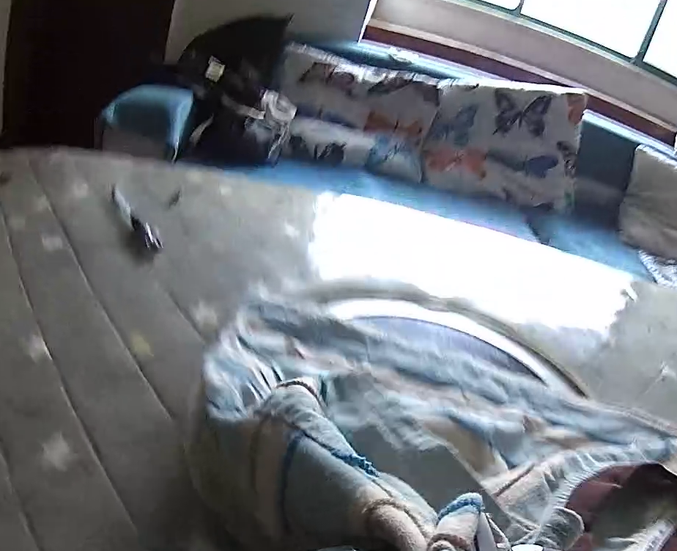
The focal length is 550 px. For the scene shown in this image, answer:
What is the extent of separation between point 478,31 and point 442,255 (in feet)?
7.613

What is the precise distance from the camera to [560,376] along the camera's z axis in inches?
17.03

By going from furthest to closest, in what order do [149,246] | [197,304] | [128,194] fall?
1. [128,194]
2. [149,246]
3. [197,304]

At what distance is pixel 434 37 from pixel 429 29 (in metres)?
0.212

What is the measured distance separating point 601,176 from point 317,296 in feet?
6.313

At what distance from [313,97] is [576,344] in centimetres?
161.2

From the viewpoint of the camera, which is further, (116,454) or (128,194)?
(128,194)

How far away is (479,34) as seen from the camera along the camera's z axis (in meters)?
2.493

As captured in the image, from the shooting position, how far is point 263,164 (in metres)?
1.636

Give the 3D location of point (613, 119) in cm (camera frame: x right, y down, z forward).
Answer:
(124.1, -79.6, 227.6)

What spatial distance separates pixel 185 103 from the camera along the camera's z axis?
58.47 inches

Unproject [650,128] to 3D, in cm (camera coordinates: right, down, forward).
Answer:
(144.1, -78.9, 226.4)

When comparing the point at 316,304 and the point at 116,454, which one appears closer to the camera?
the point at 116,454

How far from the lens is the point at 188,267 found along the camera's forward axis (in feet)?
1.547

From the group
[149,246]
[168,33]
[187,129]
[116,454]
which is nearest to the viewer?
[116,454]

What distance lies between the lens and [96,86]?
7.294 feet

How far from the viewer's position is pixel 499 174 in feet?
6.226

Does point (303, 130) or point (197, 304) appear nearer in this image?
point (197, 304)

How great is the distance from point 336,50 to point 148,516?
6.469ft

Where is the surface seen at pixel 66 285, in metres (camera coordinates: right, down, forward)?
(-0.229, -0.003, 0.418)

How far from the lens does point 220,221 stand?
55.9 centimetres

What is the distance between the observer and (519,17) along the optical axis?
2.538 meters

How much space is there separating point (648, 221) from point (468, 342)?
1853mm
